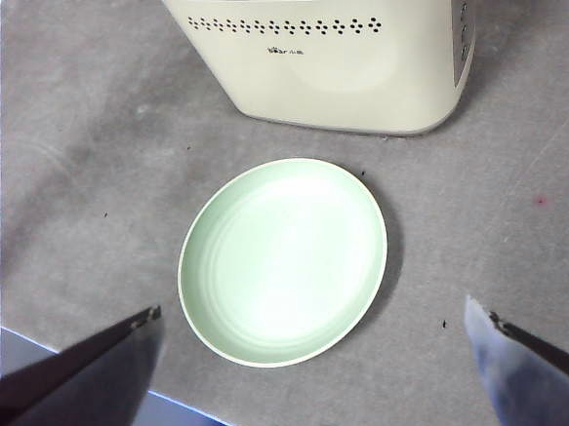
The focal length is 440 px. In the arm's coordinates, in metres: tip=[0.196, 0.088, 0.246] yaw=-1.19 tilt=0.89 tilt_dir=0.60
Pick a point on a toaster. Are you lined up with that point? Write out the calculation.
Toaster: pixel (349, 65)
Going straight down, the gripper lands at: (398, 409)
Error right in the picture ≈ -0.007 m
Error up in the picture ≈ 0.241 m
Picture right, in the arm's axes = (cos(yaw), sin(yaw)) = (cos(-1.19), sin(-1.19)) = (0.372, -0.928)
Picture up, in the arm's axes = (-sin(yaw), cos(yaw)) = (0.928, 0.372)
Move = error right · picture right + error up · picture up = -0.007 · (0.372, -0.928) + 0.241 · (0.928, 0.372) = (0.221, 0.096) m
Target = tip + move = (0.196, 0.088) + (0.221, 0.096) = (0.417, 0.184) m
Length of the move = √(0.221² + 0.096²) = 0.241 m
Lined up (within 0.02 m)? 0.241 ≥ 0.02, so no
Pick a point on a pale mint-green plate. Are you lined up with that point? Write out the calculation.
Pale mint-green plate: pixel (283, 257)
Going straight down, the gripper lands at: (398, 409)
Error right in the picture ≈ -0.096 m
Error up in the picture ≈ 0.135 m
Picture right, in the arm's axes = (cos(yaw), sin(yaw)) = (cos(-1.19), sin(-1.19)) = (0.372, -0.928)
Picture up, in the arm's axes = (-sin(yaw), cos(yaw)) = (0.928, 0.372)
Move = error right · picture right + error up · picture up = -0.096 · (0.372, -0.928) + 0.135 · (0.928, 0.372) = (0.090, 0.139) m
Target = tip + move = (0.196, 0.088) + (0.090, 0.139) = (0.286, 0.227) m
Length of the move = √(0.090² + 0.139²) = 0.166 m
Lined up (within 0.02 m)? 0.166 ≥ 0.02, so no
